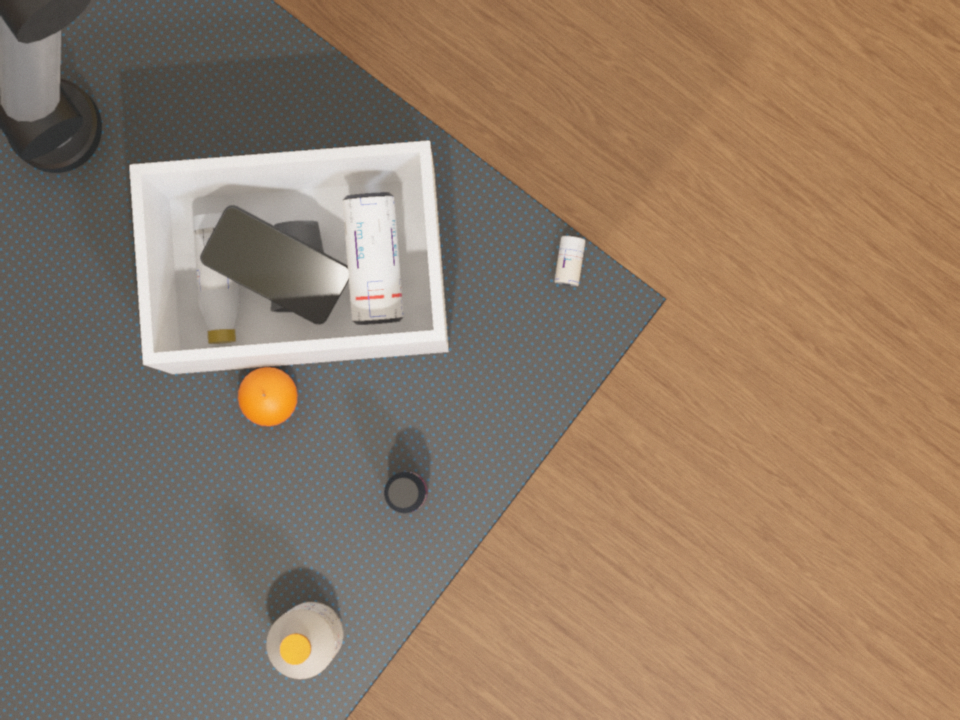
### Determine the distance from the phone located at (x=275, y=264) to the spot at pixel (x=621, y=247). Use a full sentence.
Taking depth into account, the phone located at (x=275, y=264) and the spot at pixel (x=621, y=247) are 1.10 m apart.

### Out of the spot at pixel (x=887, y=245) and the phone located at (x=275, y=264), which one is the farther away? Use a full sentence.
When the spot at pixel (x=887, y=245) and the phone located at (x=275, y=264) are compared by camera distance, the farther is the spot at pixel (x=887, y=245).

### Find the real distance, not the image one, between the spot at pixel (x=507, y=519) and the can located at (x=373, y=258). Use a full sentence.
The actual distance between the spot at pixel (x=507, y=519) and the can located at (x=373, y=258) is close to 1.08 m.

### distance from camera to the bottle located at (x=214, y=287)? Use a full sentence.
The distance from the camera to the bottle located at (x=214, y=287) is 1.91 m.

